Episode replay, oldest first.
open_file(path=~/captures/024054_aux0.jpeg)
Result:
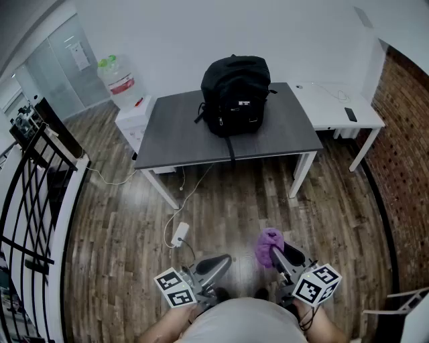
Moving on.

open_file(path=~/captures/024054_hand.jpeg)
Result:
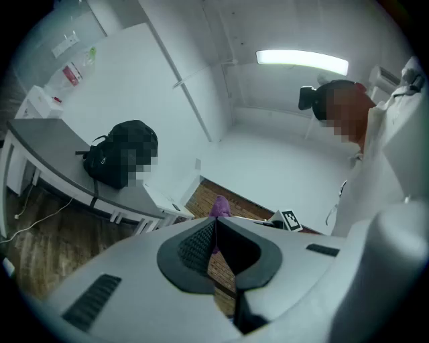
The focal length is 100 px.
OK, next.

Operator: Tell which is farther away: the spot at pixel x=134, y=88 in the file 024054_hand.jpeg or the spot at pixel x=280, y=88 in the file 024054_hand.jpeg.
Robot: Looks like the spot at pixel x=280, y=88 in the file 024054_hand.jpeg.
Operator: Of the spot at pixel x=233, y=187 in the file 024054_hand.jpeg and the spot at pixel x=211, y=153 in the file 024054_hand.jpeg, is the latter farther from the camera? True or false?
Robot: true
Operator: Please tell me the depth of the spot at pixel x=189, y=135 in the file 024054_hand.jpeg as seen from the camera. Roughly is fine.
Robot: The camera is 1.7 m from the spot at pixel x=189, y=135 in the file 024054_hand.jpeg.
